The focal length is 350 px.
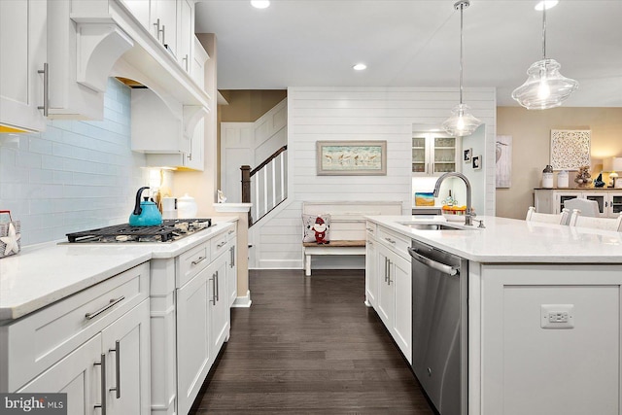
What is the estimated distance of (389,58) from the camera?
15.0 ft

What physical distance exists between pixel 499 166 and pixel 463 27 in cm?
403

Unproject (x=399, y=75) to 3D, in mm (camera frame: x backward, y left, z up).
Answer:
(-5219, -1330, 1977)

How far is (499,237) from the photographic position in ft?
6.05

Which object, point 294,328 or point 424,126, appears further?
point 424,126

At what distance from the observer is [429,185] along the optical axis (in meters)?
6.85

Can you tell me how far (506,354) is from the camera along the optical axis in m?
1.34

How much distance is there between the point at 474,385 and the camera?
1371 mm

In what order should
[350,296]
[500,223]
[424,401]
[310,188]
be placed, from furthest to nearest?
[310,188] > [350,296] > [500,223] > [424,401]

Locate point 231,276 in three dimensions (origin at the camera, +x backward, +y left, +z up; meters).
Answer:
(-3.23, 0.73, -0.64)

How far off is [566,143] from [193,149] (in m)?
7.31

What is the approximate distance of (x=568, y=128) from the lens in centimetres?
704

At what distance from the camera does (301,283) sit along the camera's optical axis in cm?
469

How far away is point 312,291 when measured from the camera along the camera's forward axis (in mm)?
4289

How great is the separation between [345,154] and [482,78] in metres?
2.37

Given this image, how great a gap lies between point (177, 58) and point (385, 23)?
7.30 ft

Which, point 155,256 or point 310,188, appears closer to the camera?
point 155,256

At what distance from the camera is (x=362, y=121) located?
576cm

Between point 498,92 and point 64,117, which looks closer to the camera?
point 64,117

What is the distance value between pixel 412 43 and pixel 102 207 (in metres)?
3.71

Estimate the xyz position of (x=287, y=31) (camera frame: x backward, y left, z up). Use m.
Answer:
(-3.78, 0.26, 1.91)

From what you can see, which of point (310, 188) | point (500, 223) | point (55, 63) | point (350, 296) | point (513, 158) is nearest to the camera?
point (55, 63)

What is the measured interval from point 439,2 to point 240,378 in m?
3.54
